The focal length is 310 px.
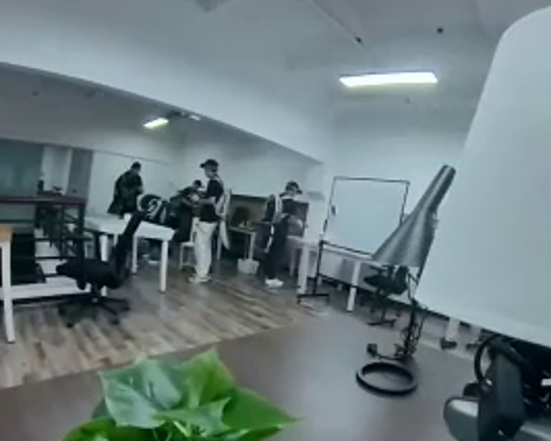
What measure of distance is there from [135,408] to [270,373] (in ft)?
1.45

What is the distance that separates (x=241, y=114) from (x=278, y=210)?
1355mm

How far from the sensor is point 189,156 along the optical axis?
19.514ft

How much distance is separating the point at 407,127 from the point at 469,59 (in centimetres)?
143.4

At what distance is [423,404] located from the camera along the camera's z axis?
0.48 m

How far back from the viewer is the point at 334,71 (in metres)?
4.36

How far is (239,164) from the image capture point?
5751 millimetres

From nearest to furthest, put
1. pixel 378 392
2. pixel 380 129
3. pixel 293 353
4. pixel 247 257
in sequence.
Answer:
pixel 378 392, pixel 293 353, pixel 380 129, pixel 247 257

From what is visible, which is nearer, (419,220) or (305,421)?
(305,421)

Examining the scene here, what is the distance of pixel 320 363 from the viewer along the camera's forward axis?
66.8 cm

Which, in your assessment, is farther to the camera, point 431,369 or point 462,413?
point 431,369

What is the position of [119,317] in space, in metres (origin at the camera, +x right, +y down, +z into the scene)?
(-1.420, 0.777, 2.774)

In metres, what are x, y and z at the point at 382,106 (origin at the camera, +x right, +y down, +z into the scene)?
(1.508, -1.803, 4.672)

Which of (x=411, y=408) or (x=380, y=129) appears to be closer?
(x=411, y=408)

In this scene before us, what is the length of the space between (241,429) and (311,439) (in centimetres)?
22.7

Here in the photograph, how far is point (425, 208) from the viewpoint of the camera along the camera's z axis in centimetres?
62.7

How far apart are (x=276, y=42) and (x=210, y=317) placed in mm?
3459

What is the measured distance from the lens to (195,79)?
3.95 meters

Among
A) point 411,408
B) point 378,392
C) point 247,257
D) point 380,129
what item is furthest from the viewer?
point 247,257

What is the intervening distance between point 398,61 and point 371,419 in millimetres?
4138

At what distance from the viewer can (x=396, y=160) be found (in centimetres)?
436.7

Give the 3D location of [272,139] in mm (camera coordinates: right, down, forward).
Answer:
(-67, -1141, 4694)

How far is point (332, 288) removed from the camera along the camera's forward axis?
15.288ft
